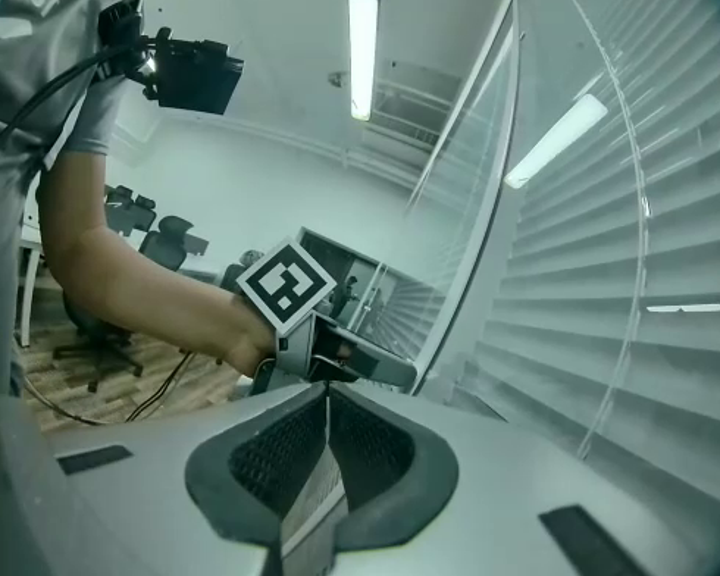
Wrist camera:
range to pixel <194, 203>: 3.00 m
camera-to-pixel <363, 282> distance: 3.38 m
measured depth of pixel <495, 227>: 0.24 m
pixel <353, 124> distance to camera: 2.84 m
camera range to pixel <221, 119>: 2.79 m
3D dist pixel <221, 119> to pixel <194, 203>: 1.59 m
